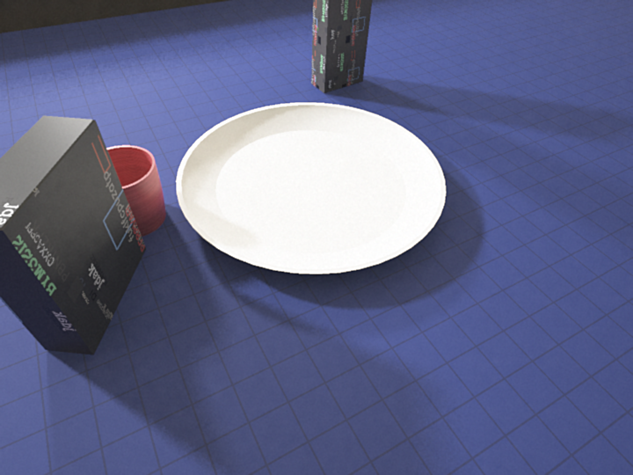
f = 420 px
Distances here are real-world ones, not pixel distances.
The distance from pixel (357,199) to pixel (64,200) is 20.9 cm.
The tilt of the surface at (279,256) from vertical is 67°.
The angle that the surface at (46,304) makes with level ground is 90°.
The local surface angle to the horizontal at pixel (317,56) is 90°.
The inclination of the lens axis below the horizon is 47°.
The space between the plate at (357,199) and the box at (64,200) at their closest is 3.3 cm.
